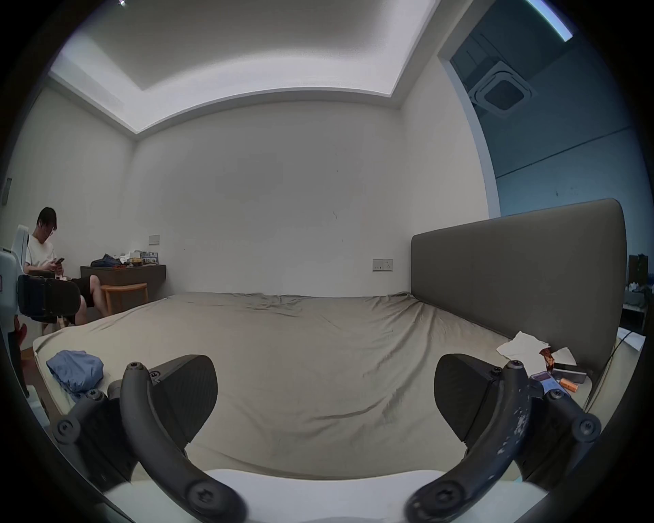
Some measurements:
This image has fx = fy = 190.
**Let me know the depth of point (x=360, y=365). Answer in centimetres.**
52.7 centimetres.

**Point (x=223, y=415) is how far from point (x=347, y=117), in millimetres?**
2114 millimetres.

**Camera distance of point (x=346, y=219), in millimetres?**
1515 millimetres.

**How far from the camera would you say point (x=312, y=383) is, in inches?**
17.2 inches.

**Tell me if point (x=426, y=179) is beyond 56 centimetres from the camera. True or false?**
True.

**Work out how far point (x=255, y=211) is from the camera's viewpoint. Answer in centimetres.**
148.2 centimetres.

